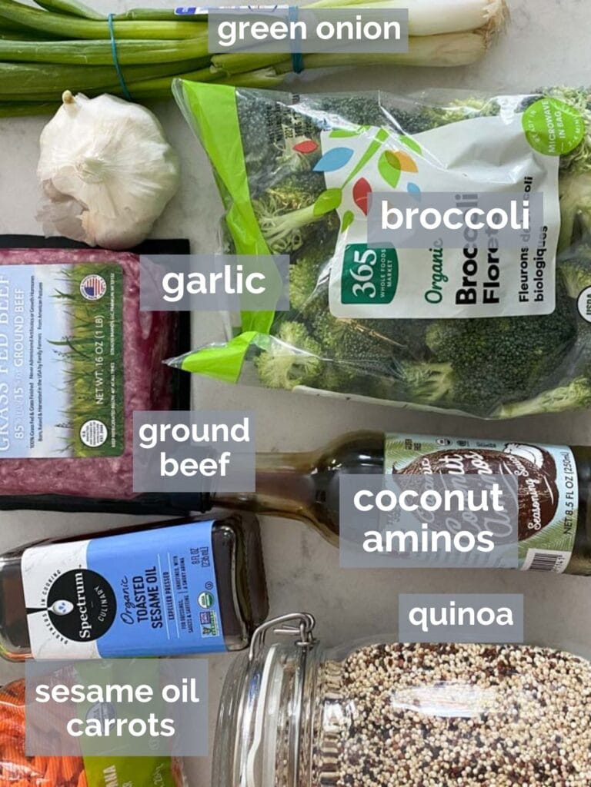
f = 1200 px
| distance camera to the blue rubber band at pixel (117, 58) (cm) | 47 |
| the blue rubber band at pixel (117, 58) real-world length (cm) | 4 |
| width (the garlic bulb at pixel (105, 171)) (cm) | 6 |
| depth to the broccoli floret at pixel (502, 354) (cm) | 44 |
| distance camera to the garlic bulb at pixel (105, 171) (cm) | 46 |
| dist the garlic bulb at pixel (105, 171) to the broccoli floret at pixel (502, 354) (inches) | 7 |
